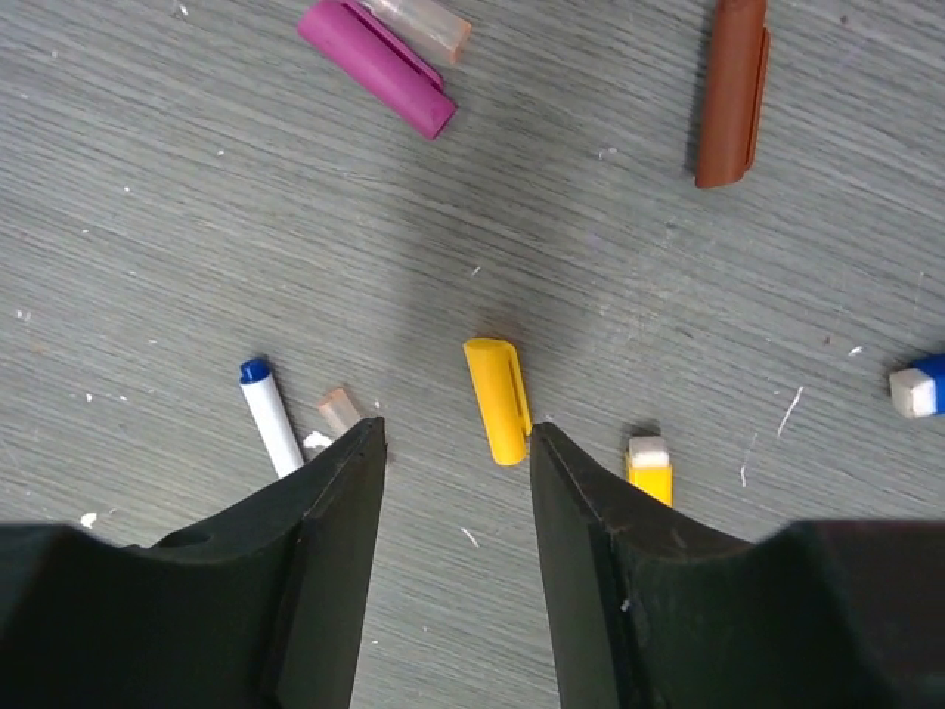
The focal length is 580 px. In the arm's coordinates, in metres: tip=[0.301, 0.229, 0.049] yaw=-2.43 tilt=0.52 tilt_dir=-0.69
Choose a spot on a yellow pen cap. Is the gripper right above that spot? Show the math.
Yellow pen cap: at (490, 358)
Going straight down, the gripper lands at: (467, 382)
Gap right in the image: about 0.007 m
Gap up in the image: about 0.010 m
Image right, in the arm's axes = (cos(yaw), sin(yaw)) = (cos(-2.43), sin(-2.43)) = (-0.757, -0.653)
Image up, in the arm's axes = (-sin(yaw), cos(yaw)) = (0.653, -0.757)
Move = gap right * image right + gap up * image up = 0.007 * (-0.757, -0.653) + 0.010 * (0.653, -0.757) = (0.001, -0.012) m
Goal = tip + move = (0.301, 0.229) + (0.001, -0.012) = (0.302, 0.217) m
Distance to move = sqrt(0.001^2 + (-0.012)^2) = 0.012 m
Lined up (within 0.02 m)? 0.012 < 0.02, so yes
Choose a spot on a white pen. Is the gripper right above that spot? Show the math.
White pen: at (257, 383)
Going straight down, the gripper lands at: (467, 382)
Gap right in the image: about -0.066 m
Gap up in the image: about -0.001 m
Image right, in the arm's axes = (cos(yaw), sin(yaw)) = (cos(-2.43), sin(-2.43)) = (-0.757, -0.653)
Image up, in the arm's axes = (-sin(yaw), cos(yaw)) = (0.653, -0.757)
Move = gap right * image right + gap up * image up = -0.066 * (-0.757, -0.653) + (-0.001) * (0.653, -0.757) = (0.049, 0.044) m
Goal = tip + move = (0.301, 0.229) + (0.049, 0.044) = (0.350, 0.273) m
Distance to move = sqrt(0.049^2 + 0.044^2) = 0.066 m
Lined up (within 0.02 m)? 0.066 >= 0.02, so no
